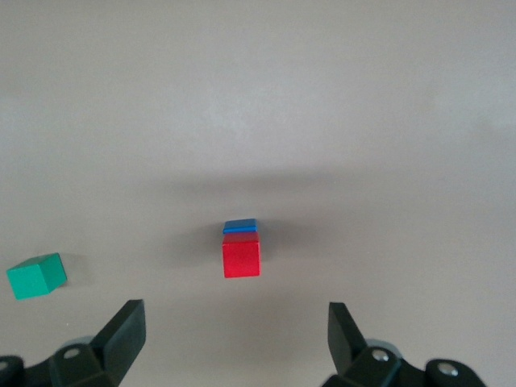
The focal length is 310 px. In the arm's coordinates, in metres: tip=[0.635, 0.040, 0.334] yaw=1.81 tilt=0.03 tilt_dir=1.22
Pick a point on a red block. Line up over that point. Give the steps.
Red block: at (240, 246)
Where the gripper would land: (245, 204)
Gap right in the image ≈ -0.006 m
Gap up in the image ≈ -0.041 m
Image right, in the arm's axes = (cos(yaw), sin(yaw)) = (cos(1.81), sin(1.81)) = (-0.237, 0.972)
Image up, in the arm's axes = (-sin(yaw), cos(yaw)) = (-0.972, -0.237)
Move = gap right * image right + gap up * image up = -0.006 * (-0.237, 0.972) + (-0.041) * (-0.972, -0.237) = (0.041, 0.004) m
Goal = tip + move = (0.635, 0.040) + (0.041, 0.004) = (0.676, 0.044) m
Length of the move = sqrt(0.041^2 + 0.004^2) = 0.041 m
Lined up before moving (within 0.02 m)? 0.041 >= 0.02, so no
